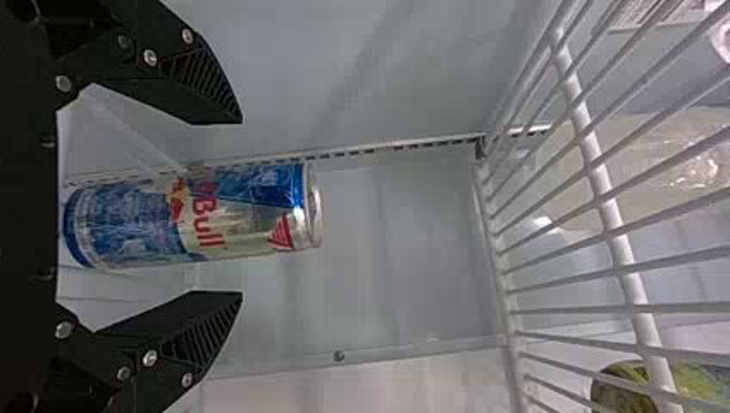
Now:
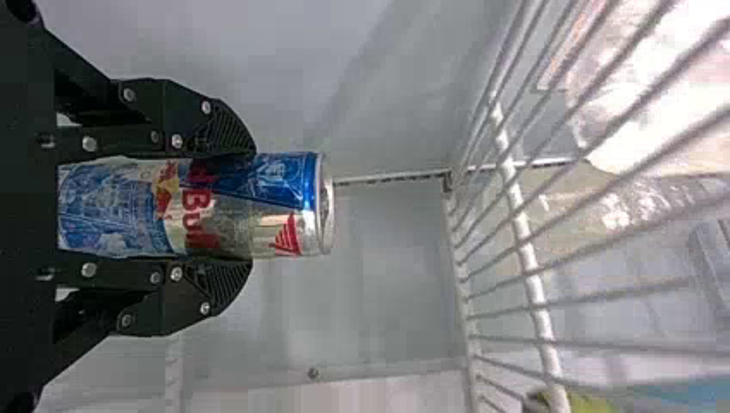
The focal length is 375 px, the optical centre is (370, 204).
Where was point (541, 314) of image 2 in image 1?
[633, 276]
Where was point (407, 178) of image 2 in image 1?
[435, 143]
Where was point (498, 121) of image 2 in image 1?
[566, 64]
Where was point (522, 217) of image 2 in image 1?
[602, 169]
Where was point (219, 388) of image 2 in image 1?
[238, 374]
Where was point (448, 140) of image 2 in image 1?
[487, 97]
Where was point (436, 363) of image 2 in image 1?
[471, 343]
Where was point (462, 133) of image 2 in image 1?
[504, 88]
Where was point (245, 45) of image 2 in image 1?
out of view
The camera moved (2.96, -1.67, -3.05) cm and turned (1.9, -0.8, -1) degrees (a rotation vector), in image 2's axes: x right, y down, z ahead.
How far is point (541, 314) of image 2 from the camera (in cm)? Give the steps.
Match in image 1: (633, 276)
Lens distortion: small
With the camera's turn undone = (633, 276) rotated by (-1.9, 0.8, 1) degrees = (641, 294)
Parallax in x = 641 - 541 = 100 px
Pixels from centre = 641 - 370 = 271 px
Depth = (focal length · move right - pixels from centre · move ahead) / parallax = (375 · 2.96 - 271 · (-3.05)) / 100 = (1110 - (-826.55)) / 100 = 1936.55 / 100 = 19.4 cm
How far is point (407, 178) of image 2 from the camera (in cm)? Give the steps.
Match in image 1: (435, 143)
Lens distortion: small
With the camera's turn undone = (435, 143) rotated by (-1.9, 0.8, 1) degrees = (441, 157)
Parallax in x = 441 - 407 = 34 px
Pixels from centre = 441 - 370 = 71 px
Depth = (focal length · move right - pixels from centre · move ahead) / parallax = (375 · 2.96 - 71 · (-3.05)) / 34 = (1110 - (-216.55)) / 34 = 1326.55 / 34 = 39.0 cm
